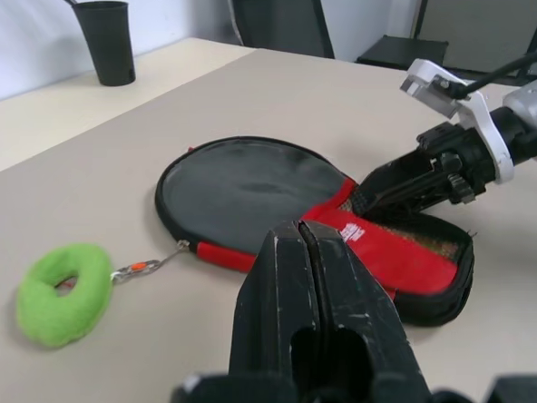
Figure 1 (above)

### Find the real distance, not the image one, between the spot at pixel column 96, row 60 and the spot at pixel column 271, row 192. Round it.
49cm

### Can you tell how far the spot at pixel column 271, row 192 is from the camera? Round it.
34cm

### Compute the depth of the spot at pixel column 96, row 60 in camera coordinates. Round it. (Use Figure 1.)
64cm

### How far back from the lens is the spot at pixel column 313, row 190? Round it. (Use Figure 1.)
35cm

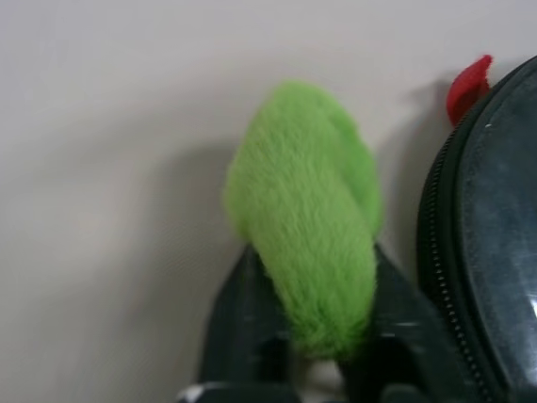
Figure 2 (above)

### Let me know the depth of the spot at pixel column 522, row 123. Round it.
12cm

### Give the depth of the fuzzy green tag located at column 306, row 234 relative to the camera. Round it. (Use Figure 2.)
6cm

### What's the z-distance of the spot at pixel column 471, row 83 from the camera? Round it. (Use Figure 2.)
14cm

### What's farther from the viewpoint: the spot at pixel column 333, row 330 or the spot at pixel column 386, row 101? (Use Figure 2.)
the spot at pixel column 386, row 101

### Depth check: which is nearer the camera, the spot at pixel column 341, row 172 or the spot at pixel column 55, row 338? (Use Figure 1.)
the spot at pixel column 55, row 338

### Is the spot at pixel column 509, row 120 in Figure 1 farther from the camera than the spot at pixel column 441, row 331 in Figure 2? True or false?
true

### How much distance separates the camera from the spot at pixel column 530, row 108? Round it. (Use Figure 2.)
12cm

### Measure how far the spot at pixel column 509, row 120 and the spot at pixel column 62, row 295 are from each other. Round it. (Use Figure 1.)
35cm

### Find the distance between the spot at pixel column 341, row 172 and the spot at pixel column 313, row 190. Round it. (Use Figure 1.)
4cm

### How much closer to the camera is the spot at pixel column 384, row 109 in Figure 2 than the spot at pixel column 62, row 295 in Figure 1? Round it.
10cm

